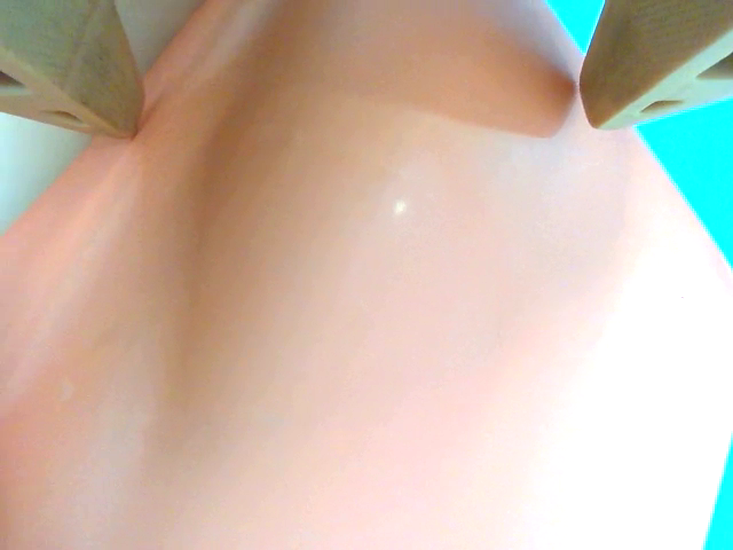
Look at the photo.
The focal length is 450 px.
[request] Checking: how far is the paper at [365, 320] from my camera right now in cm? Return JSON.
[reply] {"estimate_cm": 9.7}
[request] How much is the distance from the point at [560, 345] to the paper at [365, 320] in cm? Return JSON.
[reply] {"estimate_cm": 5.5}
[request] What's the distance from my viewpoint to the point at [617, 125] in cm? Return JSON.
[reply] {"estimate_cm": 8.8}
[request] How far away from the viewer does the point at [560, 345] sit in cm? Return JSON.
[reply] {"estimate_cm": 11.7}
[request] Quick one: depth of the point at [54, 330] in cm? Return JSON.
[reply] {"estimate_cm": 9.1}
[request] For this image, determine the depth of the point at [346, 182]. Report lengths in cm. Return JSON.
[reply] {"estimate_cm": 9.3}
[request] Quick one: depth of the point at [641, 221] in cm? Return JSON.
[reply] {"estimate_cm": 13.2}
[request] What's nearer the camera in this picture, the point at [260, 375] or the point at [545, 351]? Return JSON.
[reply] {"estimate": "point at [260, 375]"}
